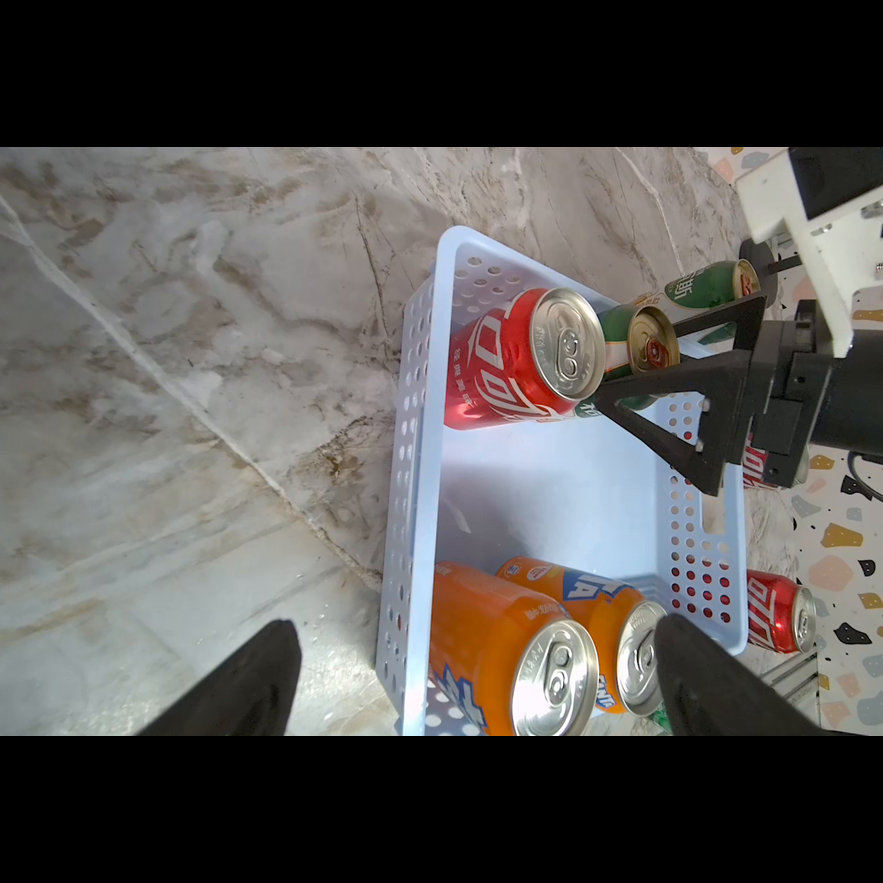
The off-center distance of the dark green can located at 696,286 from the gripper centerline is 0.189 meters right.
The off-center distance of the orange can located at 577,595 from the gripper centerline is 0.060 meters right.
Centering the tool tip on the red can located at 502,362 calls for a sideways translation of 0.013 meters right.
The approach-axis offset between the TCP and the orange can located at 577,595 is 0.089 meters.
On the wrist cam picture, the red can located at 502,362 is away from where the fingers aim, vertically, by 0.032 meters up.
